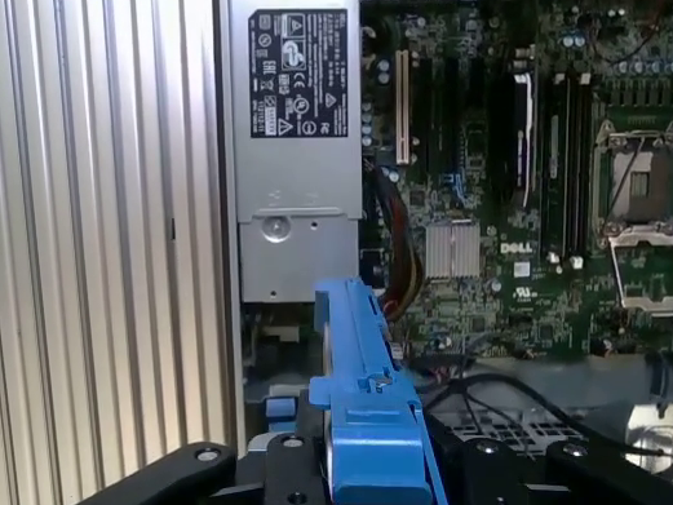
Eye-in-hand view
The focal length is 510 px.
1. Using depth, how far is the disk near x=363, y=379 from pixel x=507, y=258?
31.3cm
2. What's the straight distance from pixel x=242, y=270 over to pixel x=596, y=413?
31.0cm
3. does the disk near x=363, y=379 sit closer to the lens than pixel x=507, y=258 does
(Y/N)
Y
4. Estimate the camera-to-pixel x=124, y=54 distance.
43.0cm
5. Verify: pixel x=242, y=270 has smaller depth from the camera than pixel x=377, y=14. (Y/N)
Y
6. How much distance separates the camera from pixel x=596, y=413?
40.6cm
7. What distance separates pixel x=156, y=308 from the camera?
45.6cm
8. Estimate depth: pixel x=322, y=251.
27.8cm
